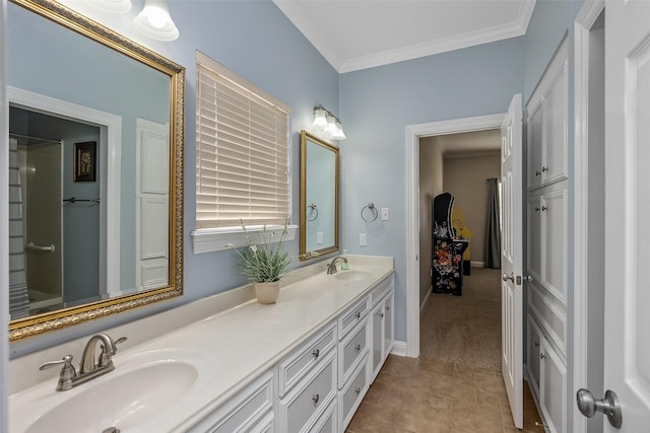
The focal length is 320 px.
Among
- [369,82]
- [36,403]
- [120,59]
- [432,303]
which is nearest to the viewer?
[36,403]

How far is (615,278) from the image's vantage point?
659 millimetres

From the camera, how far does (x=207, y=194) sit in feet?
5.15

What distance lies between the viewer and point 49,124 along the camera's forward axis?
96 cm

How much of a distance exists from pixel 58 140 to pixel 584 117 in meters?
1.82

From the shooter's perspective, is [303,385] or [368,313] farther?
[368,313]

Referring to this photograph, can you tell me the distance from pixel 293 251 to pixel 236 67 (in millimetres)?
1223

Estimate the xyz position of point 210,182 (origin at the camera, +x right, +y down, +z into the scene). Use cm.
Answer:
(-57, -17, 159)

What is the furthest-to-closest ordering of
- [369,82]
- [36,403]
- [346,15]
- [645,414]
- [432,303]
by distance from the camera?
[432,303]
[369,82]
[346,15]
[36,403]
[645,414]

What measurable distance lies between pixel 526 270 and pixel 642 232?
1.92 m

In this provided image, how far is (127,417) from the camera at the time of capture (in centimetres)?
97

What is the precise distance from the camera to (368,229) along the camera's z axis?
9.64 ft

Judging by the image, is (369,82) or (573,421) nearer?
(573,421)

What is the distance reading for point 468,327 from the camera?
3516 millimetres

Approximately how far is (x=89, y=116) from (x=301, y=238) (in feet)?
4.95

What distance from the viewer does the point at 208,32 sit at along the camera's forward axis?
1.54 metres

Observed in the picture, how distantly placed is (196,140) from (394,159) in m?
1.83

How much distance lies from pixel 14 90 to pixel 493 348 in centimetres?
356

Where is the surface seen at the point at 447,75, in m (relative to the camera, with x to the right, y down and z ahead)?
(1.03, -1.19, 2.68)

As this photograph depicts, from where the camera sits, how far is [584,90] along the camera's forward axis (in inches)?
47.3

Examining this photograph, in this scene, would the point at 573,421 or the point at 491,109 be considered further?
the point at 491,109

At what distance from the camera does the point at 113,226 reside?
114 centimetres

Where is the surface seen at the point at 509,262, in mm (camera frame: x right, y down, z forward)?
(1231, 305, 2117)
